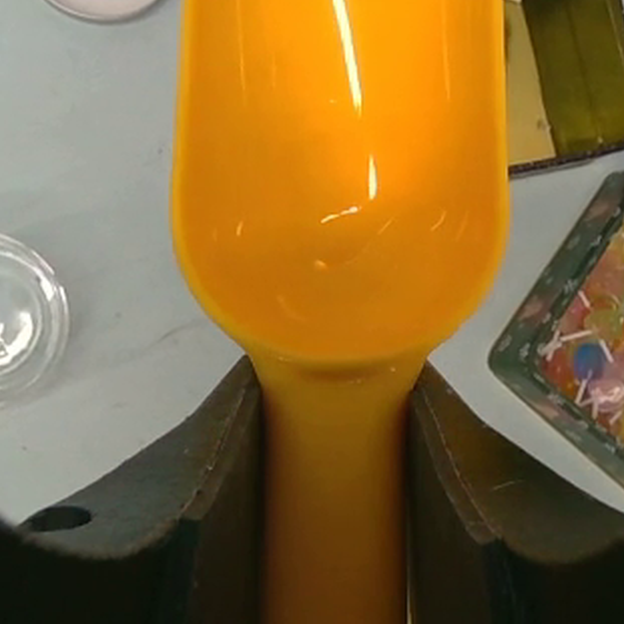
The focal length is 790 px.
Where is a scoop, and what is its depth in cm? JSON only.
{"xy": [338, 95], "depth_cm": 13.3}
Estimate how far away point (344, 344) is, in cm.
12.2
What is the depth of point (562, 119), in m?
0.502
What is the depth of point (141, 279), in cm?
42.5
